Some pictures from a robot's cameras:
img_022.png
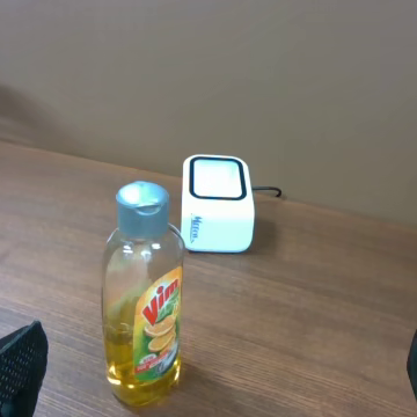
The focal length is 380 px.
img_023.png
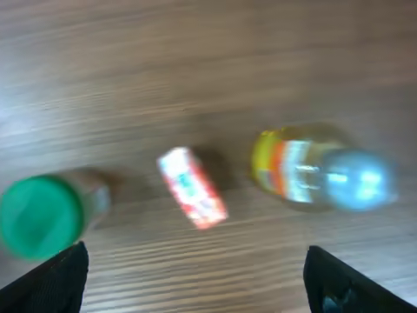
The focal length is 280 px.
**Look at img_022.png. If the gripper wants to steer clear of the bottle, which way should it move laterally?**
Right

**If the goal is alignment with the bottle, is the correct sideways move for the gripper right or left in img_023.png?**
Right

